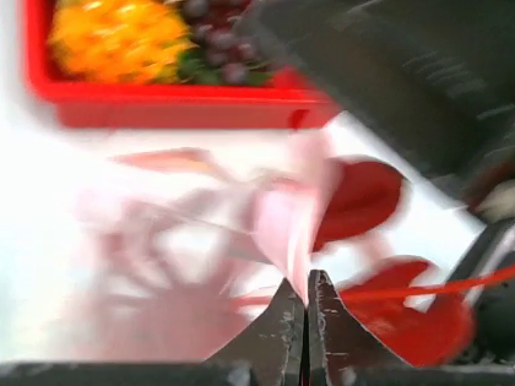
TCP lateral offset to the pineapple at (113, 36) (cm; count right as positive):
-14
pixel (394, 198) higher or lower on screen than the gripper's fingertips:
higher
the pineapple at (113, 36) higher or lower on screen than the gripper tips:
higher
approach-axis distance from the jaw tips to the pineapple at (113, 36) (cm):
25
